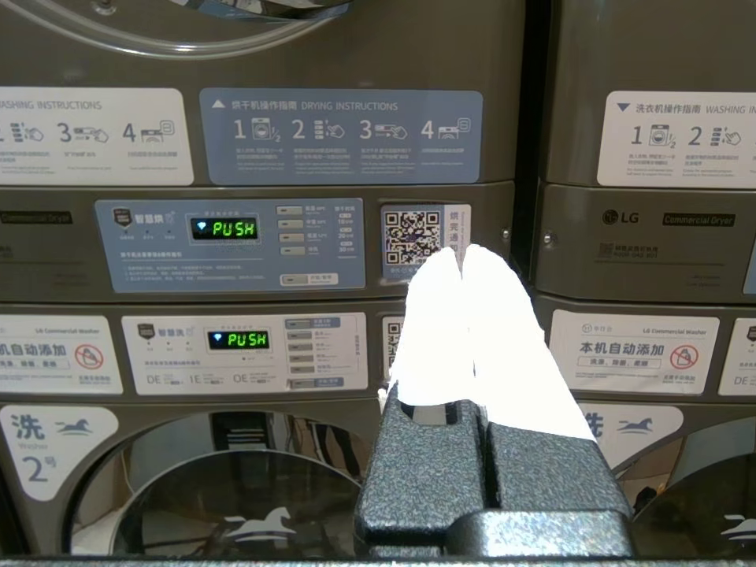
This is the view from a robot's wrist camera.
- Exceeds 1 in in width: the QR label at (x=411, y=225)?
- Yes.
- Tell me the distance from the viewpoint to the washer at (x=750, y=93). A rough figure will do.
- Approximately 20 in.
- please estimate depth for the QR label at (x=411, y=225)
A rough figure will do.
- Approximately 23 in.
